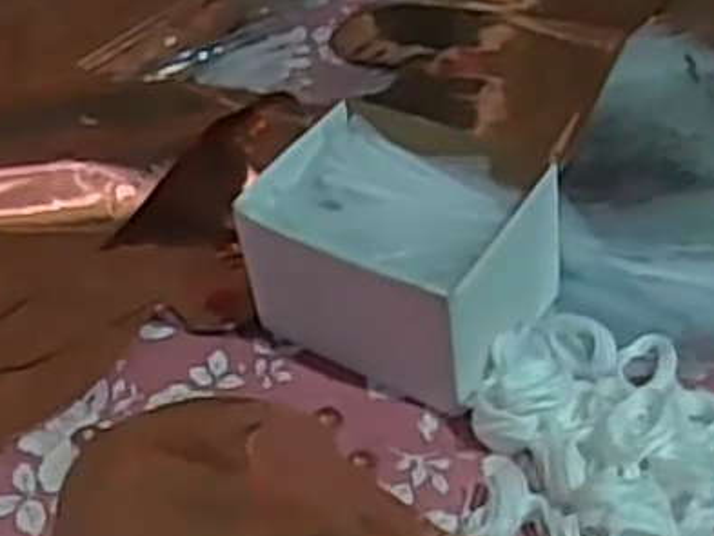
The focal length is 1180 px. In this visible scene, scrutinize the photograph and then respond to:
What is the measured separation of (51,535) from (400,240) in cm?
19.1

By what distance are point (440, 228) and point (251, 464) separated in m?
0.13

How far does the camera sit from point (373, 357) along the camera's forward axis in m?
0.55

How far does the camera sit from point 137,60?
29.53 inches

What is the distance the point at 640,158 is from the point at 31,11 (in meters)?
0.42

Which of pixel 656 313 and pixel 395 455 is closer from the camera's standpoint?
pixel 395 455

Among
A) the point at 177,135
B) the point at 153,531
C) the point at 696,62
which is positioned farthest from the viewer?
the point at 696,62

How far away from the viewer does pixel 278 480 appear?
0.49m

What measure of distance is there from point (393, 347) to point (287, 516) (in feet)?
0.33

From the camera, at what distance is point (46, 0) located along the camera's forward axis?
2.606 feet

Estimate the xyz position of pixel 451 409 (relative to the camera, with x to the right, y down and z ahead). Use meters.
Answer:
(0.041, 0.062, 0.522)

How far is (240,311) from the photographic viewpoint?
0.57 meters

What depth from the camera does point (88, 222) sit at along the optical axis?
61.9cm

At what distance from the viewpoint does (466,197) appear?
0.53 metres

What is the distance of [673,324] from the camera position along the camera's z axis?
55.7cm

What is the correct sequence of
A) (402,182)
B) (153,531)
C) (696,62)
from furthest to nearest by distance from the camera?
(696,62) → (402,182) → (153,531)

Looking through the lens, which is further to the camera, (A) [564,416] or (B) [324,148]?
(B) [324,148]

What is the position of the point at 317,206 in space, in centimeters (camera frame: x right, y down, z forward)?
(-1.8, -2.8, 53.0)

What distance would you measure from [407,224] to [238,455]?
124 mm

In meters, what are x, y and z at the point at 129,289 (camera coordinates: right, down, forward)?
(-0.114, 0.011, 0.586)

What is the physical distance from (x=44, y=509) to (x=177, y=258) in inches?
6.41

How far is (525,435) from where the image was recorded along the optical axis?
1.597ft
